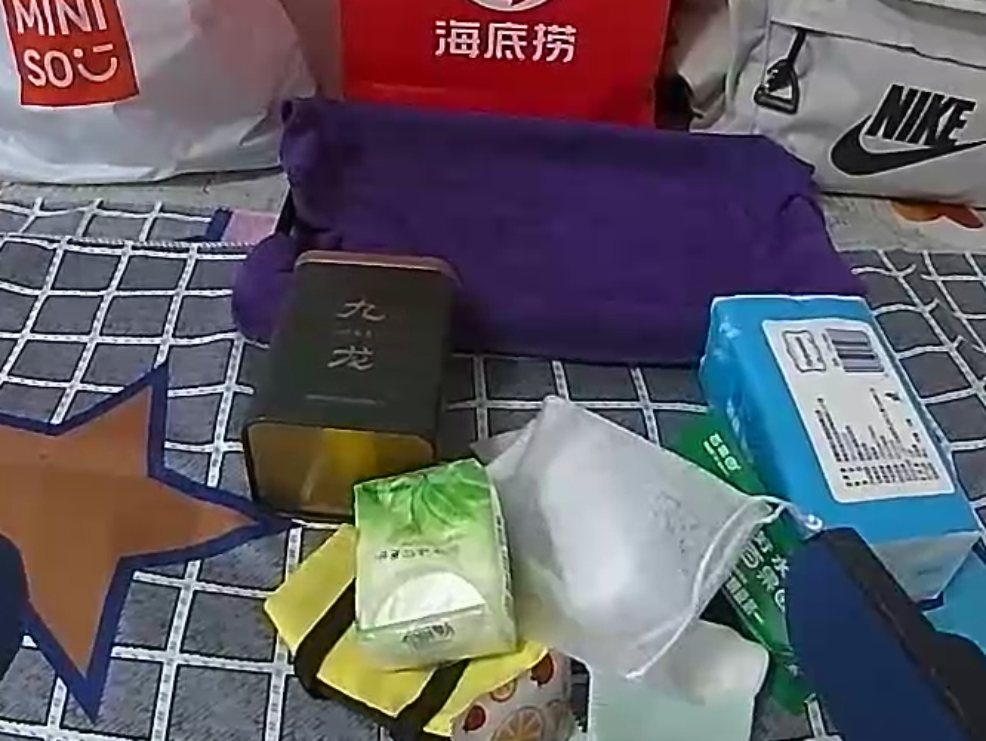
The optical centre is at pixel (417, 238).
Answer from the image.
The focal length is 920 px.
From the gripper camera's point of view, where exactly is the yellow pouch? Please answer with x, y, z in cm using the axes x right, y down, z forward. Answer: (-3.6, 12.6, 33.0)
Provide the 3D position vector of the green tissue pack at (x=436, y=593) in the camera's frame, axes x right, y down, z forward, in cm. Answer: (1.0, 11.0, 30.5)
